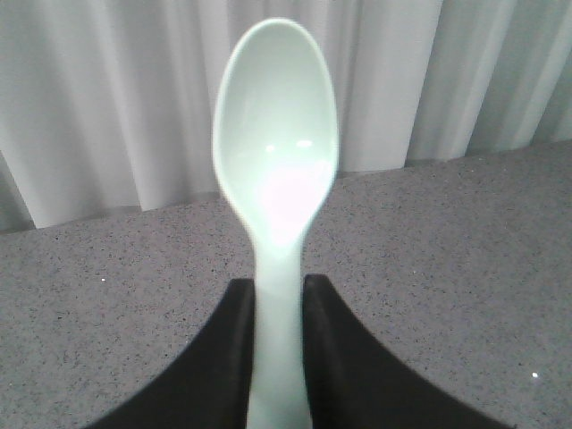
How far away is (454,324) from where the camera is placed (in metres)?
0.51

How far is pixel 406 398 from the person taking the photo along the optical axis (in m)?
0.07

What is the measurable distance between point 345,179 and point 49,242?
1.472 feet

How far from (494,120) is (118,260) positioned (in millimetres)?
648

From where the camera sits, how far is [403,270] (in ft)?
1.89

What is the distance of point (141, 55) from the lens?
1.807ft

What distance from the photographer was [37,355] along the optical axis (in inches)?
19.42

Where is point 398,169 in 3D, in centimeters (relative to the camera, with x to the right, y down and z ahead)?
(20.6, -4.6, 74.2)

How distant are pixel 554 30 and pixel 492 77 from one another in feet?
0.33

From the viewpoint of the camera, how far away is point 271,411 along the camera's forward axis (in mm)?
101

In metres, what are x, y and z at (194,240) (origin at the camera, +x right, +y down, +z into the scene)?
(-0.112, 0.062, 0.623)

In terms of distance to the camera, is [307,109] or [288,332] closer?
[288,332]

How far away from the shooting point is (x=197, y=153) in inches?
26.99

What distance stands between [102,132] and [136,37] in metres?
0.16

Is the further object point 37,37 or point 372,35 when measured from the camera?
point 372,35

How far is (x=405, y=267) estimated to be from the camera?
0.58 meters

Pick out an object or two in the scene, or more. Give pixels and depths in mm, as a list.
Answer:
- spoon [278,161]: 141 mm
- white curtain [108,107]: 586 mm
- grey speckled bench [465,259]: 589 mm

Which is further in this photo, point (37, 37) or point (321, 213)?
point (321, 213)
